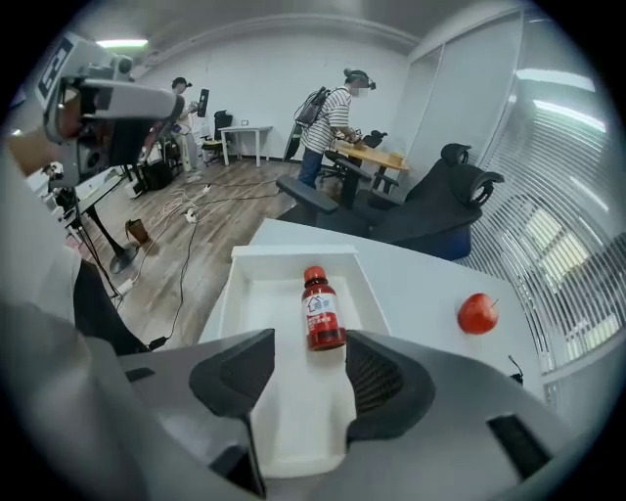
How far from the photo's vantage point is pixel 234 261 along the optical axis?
166 millimetres

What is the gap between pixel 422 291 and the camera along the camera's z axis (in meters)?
0.249

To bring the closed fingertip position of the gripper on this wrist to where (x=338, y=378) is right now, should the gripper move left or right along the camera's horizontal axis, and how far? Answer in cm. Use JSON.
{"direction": "right", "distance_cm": 3.5}

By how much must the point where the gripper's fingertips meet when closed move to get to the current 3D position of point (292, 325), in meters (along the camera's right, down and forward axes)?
(-0.020, 0.037, 0.069)

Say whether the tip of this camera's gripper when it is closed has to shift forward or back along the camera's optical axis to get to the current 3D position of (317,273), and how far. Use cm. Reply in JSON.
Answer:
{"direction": "forward", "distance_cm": 8.3}

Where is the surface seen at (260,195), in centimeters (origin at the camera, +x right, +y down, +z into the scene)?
(-66.9, -73.6, 171.9)

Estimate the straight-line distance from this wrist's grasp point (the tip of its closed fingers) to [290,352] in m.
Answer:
0.080

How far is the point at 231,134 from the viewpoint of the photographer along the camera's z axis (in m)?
2.206

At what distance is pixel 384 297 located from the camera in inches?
9.07

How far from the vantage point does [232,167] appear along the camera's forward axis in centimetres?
220.4

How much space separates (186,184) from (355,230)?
8.284 feet

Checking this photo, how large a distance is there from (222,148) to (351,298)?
10.999 ft

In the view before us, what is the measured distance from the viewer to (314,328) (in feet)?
0.457

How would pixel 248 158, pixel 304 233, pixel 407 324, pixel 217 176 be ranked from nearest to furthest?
pixel 407 324, pixel 304 233, pixel 217 176, pixel 248 158

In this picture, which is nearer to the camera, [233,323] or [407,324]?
[233,323]

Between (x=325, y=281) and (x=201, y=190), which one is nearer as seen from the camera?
(x=325, y=281)

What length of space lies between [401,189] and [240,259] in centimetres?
189.3

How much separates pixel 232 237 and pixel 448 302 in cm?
143.5

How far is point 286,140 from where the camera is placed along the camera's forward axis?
91.01 inches

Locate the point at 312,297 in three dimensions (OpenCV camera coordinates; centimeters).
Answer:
(-0.2, 4.9, 16.0)

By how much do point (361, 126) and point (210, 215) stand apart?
8.620 ft

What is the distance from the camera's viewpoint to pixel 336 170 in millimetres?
2362

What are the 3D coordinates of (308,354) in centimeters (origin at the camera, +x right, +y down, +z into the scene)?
(-0.7, 11.7, 15.3)

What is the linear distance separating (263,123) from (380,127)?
2045mm

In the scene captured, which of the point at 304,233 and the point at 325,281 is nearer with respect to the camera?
the point at 325,281

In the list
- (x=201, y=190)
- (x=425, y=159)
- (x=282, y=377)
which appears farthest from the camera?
(x=201, y=190)

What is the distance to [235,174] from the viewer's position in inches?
79.90
